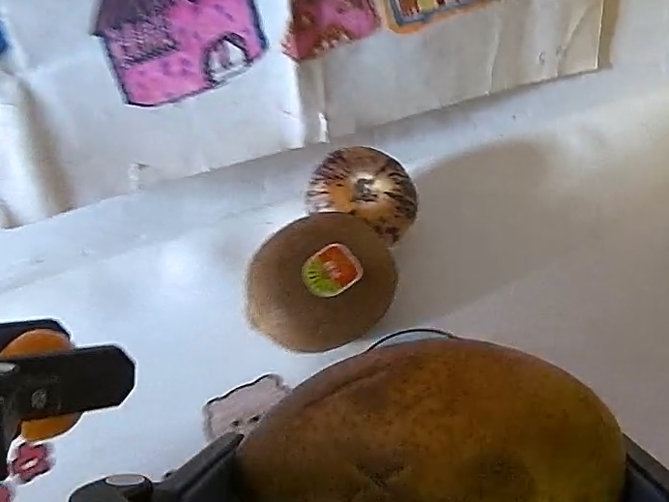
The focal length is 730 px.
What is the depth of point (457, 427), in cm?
10.5
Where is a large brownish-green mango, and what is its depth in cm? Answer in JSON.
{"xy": [433, 485], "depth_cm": 10.2}
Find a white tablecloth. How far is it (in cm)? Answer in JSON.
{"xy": [609, 244], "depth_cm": 34.4}
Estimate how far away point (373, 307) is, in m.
0.290
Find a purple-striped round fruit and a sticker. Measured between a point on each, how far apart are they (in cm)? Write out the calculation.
Purple-striped round fruit: pixel (363, 194), depth ≈ 32.7 cm
Sticker: pixel (335, 268), depth ≈ 27.9 cm
Offset in the image plane ≈ 3.4 cm
Depth offset = 32.7 - 27.9 = 4.8 cm
Total distance = √(offset in the image plane² + depth offset²) = √(3.4² + 4.8²) = 5.9 cm
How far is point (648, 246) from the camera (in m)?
0.342
